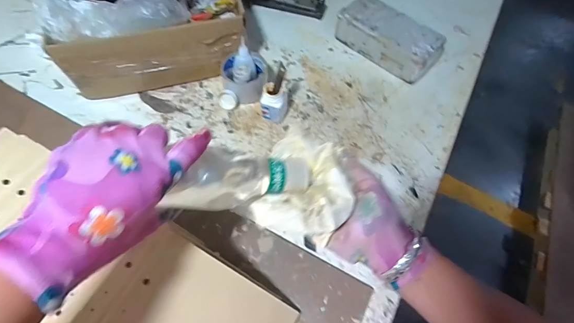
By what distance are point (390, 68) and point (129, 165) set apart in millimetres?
552

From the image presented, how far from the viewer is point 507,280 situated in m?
1.243

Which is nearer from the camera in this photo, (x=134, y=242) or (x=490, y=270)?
(x=134, y=242)

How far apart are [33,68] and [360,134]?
2.172ft

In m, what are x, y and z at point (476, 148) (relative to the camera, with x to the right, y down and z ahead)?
(0.938, -0.063, 1.478)

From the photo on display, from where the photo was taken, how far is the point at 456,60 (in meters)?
0.661

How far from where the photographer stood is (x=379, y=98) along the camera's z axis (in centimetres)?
61.2

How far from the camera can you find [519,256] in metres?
1.281

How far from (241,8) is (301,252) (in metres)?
0.425

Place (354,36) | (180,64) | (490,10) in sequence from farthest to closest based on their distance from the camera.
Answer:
(490,10)
(354,36)
(180,64)

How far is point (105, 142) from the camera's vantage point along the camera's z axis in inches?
9.41

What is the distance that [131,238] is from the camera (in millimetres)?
237

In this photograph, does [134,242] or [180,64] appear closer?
[134,242]

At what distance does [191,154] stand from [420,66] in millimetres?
493

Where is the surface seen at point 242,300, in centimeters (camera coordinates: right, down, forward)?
(-5.1, 16.1, 36.2)

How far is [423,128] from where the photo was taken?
57.4 centimetres

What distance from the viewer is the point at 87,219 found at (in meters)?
0.211

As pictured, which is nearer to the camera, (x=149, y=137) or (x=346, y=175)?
(x=149, y=137)

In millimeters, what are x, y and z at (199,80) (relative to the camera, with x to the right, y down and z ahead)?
(-176, -164, 623)

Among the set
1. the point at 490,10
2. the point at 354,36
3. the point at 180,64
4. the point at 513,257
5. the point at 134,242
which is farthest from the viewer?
the point at 513,257

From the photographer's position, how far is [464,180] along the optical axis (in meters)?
1.532

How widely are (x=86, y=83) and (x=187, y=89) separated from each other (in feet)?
0.554

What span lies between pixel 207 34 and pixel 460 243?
1.340 m
